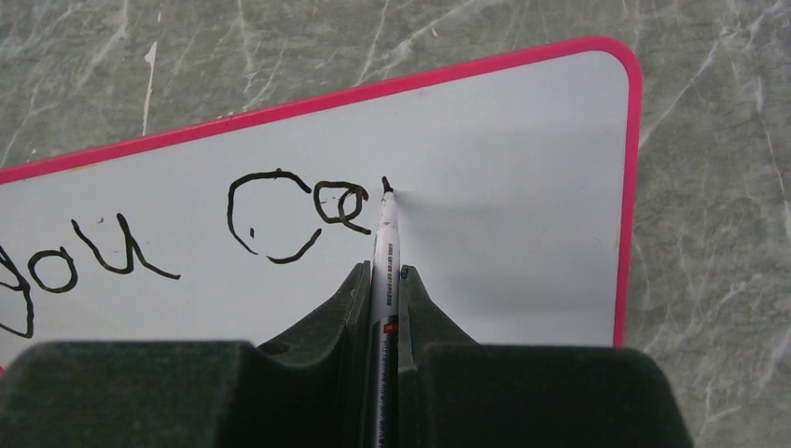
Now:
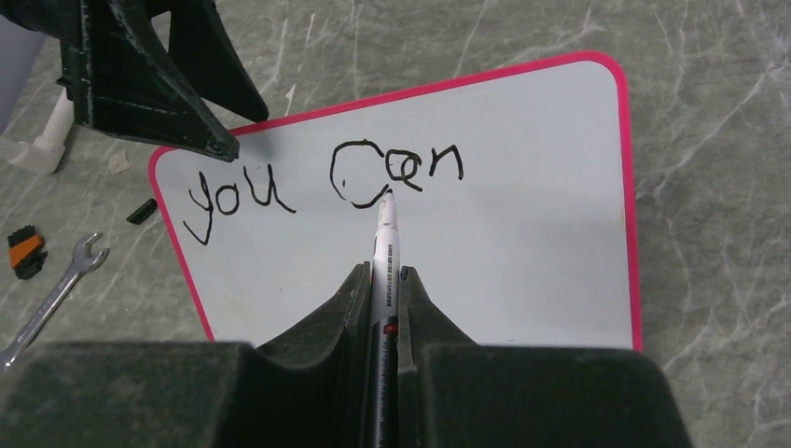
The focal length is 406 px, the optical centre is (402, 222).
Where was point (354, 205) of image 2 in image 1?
[272, 260]
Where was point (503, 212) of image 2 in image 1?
[476, 255]
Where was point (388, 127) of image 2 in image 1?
[314, 149]
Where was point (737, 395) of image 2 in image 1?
[691, 390]
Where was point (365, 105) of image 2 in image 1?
[271, 118]
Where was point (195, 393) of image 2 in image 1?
on the gripper
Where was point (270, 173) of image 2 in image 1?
[123, 226]
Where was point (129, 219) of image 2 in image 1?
out of view
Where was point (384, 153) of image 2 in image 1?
[311, 187]
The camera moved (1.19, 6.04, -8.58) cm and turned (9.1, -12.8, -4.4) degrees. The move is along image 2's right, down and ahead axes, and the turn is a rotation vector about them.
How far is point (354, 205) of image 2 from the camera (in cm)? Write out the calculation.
Match in image 1: (272, 260)
Lens distortion: small
With the camera's turn undone = (272, 260) rotated by (-9.1, 12.8, 4.4) degrees = (360, 317)
Parallax in y = 317 − 205 = 112 px
Pixels from centre = 317 − 222 = 95 px
Depth = (focal length × move down − pixels from centre × move ahead) / parallax = (406 × 6.04 − 95 × (-8.58)) / 112 = (2452.24 − (-815.1)) / 112 = 3267.34 / 112 = 29.2 cm
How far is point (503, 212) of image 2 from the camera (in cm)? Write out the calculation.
Match in image 1: (476, 255)
Lens distortion: small
With the camera's turn undone = (476, 255) rotated by (-9.1, 12.8, 4.4) degrees = (573, 336)
Parallax in y = 336 − 212 = 124 px
Pixels from centre = 336 − 222 = 114 px
Depth = (focal length × move down − pixels from centre × move ahead) / parallax = (406 × 6.04 − 114 × (-8.58)) / 124 = (2452.24 − (-978.12)) / 124 = 3430.36 / 124 = 27.7 cm
